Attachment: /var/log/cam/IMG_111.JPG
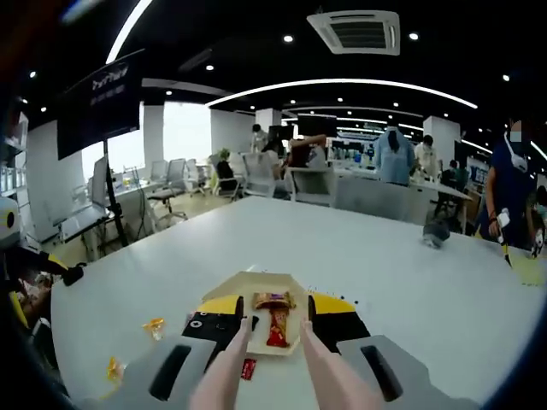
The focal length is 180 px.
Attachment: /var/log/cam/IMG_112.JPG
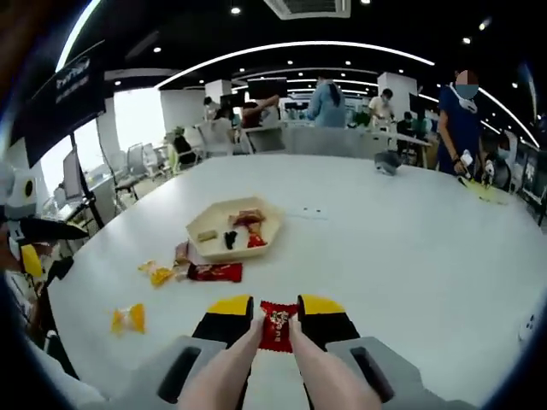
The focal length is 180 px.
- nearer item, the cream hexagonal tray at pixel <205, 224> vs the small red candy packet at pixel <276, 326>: the small red candy packet
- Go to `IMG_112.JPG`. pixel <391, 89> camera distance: 346.1 cm
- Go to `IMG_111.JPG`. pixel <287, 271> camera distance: 43.8 cm
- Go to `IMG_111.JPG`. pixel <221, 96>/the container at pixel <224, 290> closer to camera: the container at pixel <224, 290>
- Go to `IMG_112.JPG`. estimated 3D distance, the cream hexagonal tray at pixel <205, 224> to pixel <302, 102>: 671.4 cm
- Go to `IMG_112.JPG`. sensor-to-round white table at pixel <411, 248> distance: 29.1 cm
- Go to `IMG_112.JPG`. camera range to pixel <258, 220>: 39.9 cm
